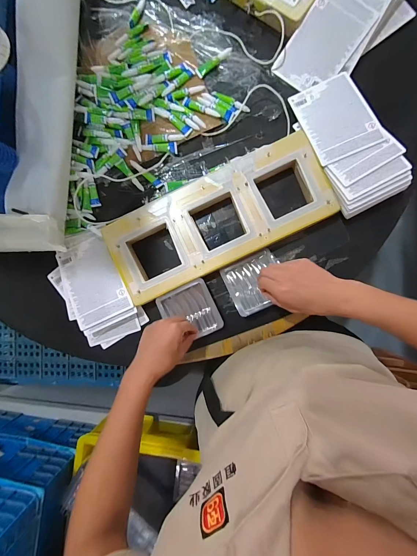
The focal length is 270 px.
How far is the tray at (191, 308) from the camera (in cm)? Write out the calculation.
Opposite edges: (179, 287), (202, 336)
Real size ≈ 10.6 cm
Apparent size = sqrt((202 - 179)^2 + (336 - 287)^2) = 54 px
Distance from the camera = focal length * real size / apparent size = 270 * 10.6 / 54 = 53.0 cm
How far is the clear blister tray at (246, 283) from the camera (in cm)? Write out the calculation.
Opposite edges: (226, 286), (279, 262)
Real size ≈ 11.1 cm
Apparent size = sqrt((279 - 226)^2 + (286 - 262)^2) = 58 px
Distance from the camera = focal length * real size / apparent size = 270 * 11.1 / 58 = 51.7 cm
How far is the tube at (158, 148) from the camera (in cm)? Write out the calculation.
Opposite edges: (143, 148), (177, 148)
Real size ≈ 6.9 cm
Apparent size = 177 - 143 = 34 px
Distance from the camera = focal length * real size / apparent size = 270 * 6.9 / 34 = 54.8 cm
